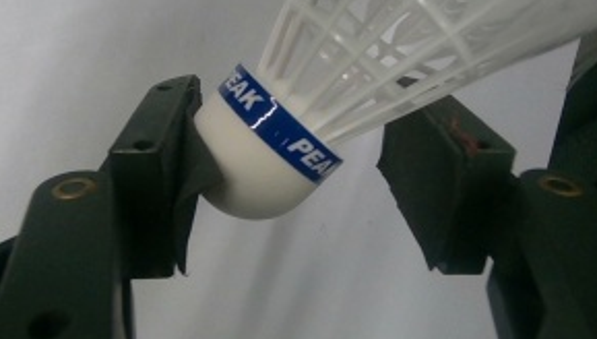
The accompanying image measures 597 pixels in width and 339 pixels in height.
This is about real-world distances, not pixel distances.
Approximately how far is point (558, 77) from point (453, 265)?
11.5 cm

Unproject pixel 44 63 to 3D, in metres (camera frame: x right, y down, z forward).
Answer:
(-0.092, -0.038, 0.154)

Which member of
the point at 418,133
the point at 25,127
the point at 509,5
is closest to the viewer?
the point at 509,5

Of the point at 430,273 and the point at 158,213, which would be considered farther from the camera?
the point at 430,273

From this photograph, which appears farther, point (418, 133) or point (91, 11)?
point (91, 11)

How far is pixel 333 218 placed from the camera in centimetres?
16.0

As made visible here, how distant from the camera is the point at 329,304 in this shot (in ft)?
0.52

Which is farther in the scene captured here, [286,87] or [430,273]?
[430,273]

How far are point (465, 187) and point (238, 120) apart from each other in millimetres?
42

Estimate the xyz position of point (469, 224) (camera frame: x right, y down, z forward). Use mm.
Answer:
(31, 10, 85)

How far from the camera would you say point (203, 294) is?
0.16 metres

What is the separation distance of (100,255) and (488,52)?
2.55 inches

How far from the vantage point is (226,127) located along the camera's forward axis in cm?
7.8

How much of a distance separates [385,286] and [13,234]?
131 mm

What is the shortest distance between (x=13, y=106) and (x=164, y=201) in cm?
11.4

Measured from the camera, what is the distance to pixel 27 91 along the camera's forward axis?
15.4cm

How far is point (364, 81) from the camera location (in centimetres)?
7.7

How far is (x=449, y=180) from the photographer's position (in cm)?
8.4

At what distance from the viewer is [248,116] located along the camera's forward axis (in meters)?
0.08

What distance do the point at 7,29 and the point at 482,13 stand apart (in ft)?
0.53

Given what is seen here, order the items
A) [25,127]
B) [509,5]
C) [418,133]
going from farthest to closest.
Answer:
[25,127] > [418,133] > [509,5]

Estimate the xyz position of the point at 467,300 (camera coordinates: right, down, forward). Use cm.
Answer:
(5.9, 4.5, 16.3)

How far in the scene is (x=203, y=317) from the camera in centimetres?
15.5
